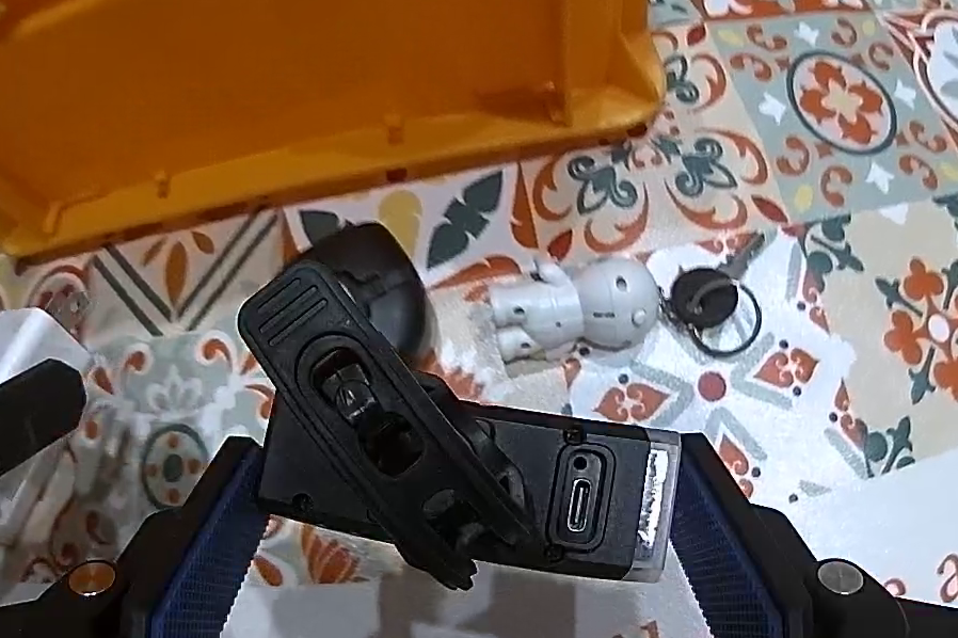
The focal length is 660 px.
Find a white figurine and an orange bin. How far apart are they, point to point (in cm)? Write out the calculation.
White figurine: at (611, 299), depth ≈ 18.6 cm
Orange bin: at (196, 34), depth ≈ 16.9 cm
Offset across the image ≈ 14.1 cm
Depth offset = 18.6 - 16.9 = 1.7 cm
Distance = √(offset across the image² + depth offset²) = √(14.1² + 1.7²) = 14.2 cm
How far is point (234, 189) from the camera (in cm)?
23.3
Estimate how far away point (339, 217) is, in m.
0.240
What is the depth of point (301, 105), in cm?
21.6
